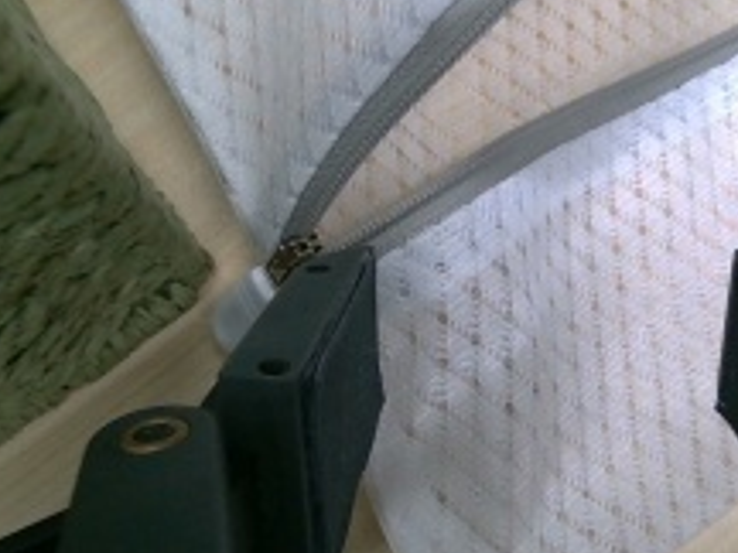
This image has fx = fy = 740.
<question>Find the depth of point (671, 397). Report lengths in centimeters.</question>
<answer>13.3 centimeters</answer>
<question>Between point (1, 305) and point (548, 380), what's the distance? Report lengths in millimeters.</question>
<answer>87 millimeters</answer>
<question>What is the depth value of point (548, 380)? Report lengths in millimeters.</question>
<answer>136 millimeters</answer>
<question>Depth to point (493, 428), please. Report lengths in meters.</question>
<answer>0.136 meters</answer>
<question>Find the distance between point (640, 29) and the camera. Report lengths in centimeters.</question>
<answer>15.1 centimeters</answer>
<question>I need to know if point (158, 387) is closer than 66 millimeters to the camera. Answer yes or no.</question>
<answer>no</answer>
